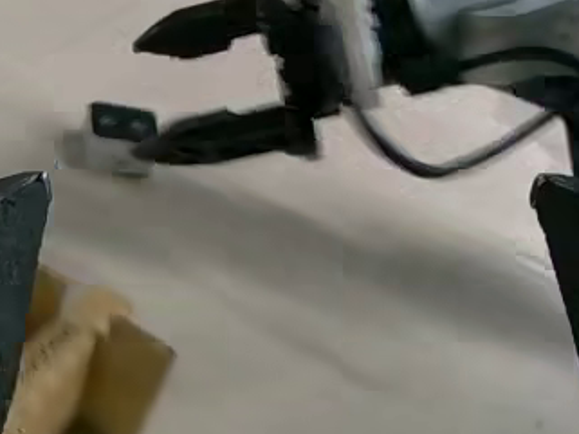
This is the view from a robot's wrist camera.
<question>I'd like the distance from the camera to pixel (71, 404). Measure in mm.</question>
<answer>243mm</answer>
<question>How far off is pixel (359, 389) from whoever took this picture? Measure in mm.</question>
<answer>321mm</answer>
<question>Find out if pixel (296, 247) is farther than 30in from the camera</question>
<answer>no</answer>
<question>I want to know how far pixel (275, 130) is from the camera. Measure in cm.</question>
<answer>32.9cm</answer>
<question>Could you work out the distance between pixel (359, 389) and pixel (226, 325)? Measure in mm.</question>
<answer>64mm</answer>
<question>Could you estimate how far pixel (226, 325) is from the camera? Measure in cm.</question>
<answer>32.2cm</answer>
